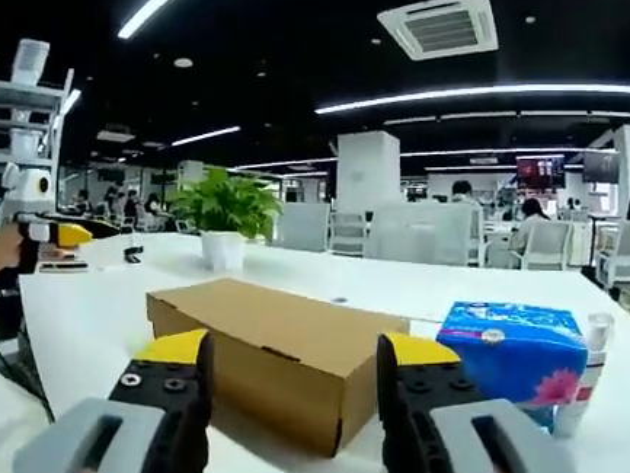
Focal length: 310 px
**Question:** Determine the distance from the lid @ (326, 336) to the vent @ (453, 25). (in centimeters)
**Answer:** 270

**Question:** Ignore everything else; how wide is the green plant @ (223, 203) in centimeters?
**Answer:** 17

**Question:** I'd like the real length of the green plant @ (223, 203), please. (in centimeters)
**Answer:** 33

